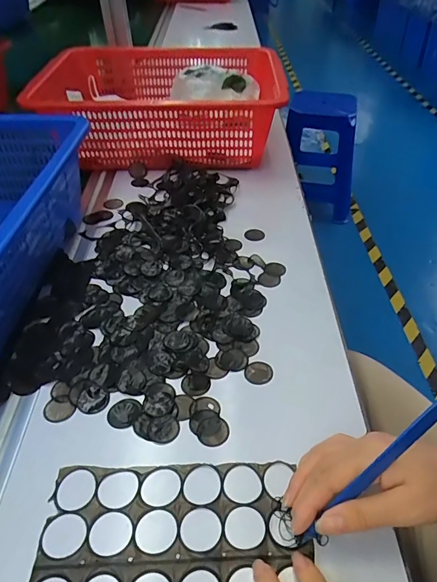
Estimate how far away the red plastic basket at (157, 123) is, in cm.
73.6
